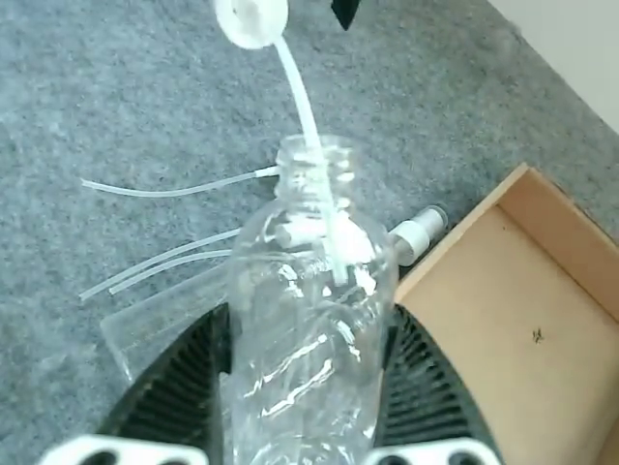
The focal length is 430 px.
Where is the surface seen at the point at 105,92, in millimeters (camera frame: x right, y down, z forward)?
(-127, -83, 258)

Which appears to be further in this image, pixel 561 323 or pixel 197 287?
pixel 561 323

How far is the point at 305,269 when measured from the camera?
0.12 meters

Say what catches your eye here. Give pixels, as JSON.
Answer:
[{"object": "clear bottle", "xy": [309, 281]}, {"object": "thin white tube", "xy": [301, 98]}]

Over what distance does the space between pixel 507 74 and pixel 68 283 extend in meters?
0.36

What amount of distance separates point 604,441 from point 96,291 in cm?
28.7

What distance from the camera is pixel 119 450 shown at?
0.07 metres

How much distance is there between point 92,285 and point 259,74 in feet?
0.56

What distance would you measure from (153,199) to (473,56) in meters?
0.29

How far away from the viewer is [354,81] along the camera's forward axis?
318 millimetres

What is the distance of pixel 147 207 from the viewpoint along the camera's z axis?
0.23 meters

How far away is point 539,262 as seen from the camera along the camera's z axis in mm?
291

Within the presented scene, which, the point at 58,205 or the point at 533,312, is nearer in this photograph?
the point at 58,205

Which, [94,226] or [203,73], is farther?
[203,73]

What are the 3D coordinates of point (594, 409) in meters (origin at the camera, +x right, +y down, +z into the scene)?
(0.161, 0.104, 0.256)

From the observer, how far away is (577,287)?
0.955ft

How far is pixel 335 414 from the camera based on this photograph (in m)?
0.12

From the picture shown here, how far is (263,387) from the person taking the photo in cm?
12.2
